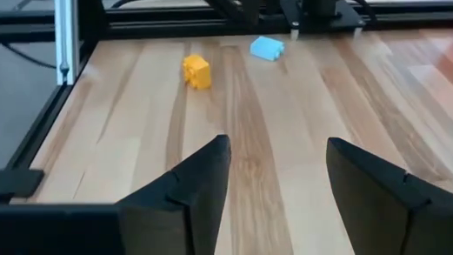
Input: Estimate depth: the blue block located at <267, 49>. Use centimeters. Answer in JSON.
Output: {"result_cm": 40.5}
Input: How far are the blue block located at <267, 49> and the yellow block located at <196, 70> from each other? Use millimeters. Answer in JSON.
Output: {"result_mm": 116}
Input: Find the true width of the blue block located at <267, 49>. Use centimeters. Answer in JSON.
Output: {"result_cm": 4.7}
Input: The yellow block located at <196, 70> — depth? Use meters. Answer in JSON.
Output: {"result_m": 0.338}
